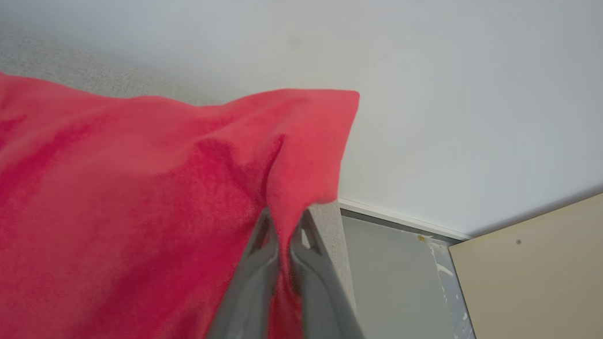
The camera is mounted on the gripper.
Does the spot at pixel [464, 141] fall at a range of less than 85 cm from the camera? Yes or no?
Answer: yes
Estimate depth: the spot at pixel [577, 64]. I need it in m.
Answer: 0.401 m
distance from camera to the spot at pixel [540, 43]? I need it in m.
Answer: 0.376 m
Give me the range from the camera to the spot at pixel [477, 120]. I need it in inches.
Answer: 18.5 in
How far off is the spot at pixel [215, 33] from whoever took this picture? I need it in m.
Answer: 0.346 m
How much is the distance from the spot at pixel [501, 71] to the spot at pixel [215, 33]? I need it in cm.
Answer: 37.9 cm
